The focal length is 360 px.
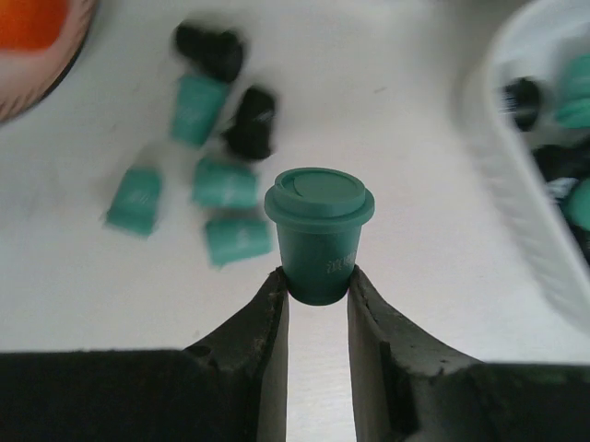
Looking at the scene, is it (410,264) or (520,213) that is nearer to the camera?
(520,213)

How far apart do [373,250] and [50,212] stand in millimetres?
233

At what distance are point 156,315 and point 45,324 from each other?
0.266 ft

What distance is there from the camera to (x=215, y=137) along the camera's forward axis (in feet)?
0.83

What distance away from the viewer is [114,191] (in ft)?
0.83

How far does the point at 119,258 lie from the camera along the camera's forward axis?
10.14 inches

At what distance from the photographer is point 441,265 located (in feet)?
0.86

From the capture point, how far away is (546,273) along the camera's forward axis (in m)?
0.25

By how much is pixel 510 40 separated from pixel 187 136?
19.6 cm

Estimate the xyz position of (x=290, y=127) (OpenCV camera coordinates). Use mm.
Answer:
(-4, -67, 255)

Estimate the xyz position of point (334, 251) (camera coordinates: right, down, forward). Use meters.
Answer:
(0.012, 0.009, 0.114)

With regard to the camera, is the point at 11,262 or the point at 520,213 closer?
the point at 520,213

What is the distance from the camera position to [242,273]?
0.26 m

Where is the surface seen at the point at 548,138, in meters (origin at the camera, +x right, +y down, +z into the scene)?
(0.181, -0.061, 0.257)

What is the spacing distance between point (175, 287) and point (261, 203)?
8.7cm

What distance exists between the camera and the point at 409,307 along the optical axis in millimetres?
265

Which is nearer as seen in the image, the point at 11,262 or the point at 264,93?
the point at 264,93

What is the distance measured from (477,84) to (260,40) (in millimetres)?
145

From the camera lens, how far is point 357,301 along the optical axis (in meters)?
0.11

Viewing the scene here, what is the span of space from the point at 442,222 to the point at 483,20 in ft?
0.48

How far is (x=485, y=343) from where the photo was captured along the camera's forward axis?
0.878ft
